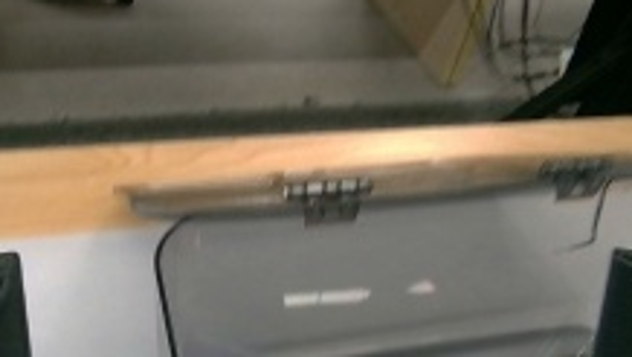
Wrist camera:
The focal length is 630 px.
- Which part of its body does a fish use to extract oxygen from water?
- Its gills
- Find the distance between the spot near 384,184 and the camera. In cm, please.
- 22.7 centimetres
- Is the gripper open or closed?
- The gripper is open.
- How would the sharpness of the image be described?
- Blurry, with little fine detail
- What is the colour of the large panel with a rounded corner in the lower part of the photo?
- Grey
